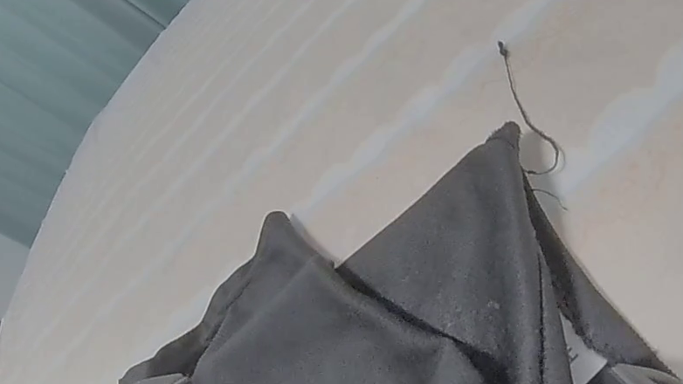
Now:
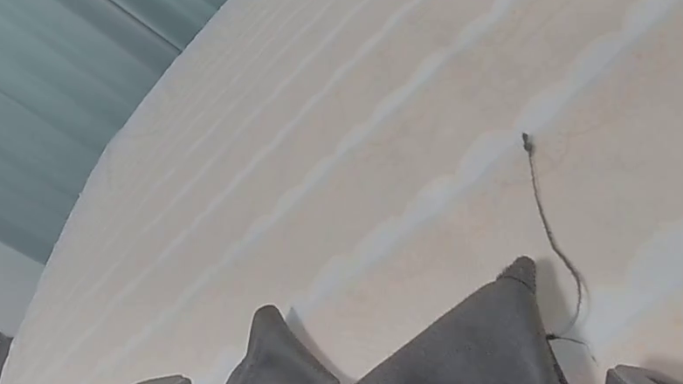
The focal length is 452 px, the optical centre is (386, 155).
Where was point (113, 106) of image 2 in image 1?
[97, 85]
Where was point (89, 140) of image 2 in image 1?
[73, 120]
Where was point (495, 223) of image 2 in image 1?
[477, 114]
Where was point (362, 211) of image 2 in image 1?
[357, 125]
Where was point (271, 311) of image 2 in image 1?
[277, 214]
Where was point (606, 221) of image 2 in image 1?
[571, 99]
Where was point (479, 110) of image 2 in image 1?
[461, 30]
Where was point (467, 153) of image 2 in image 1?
[451, 64]
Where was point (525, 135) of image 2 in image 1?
[500, 44]
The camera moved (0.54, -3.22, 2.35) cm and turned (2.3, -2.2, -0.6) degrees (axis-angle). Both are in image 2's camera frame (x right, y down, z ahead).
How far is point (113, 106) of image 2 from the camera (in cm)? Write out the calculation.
In image 1: (97, 85)
Lens distortion: too large to triangulate
Depth ≈ 170.4 cm
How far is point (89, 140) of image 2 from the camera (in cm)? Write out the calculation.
In image 1: (73, 120)
Lens distortion: too large to triangulate
Depth ≈ 178.0 cm
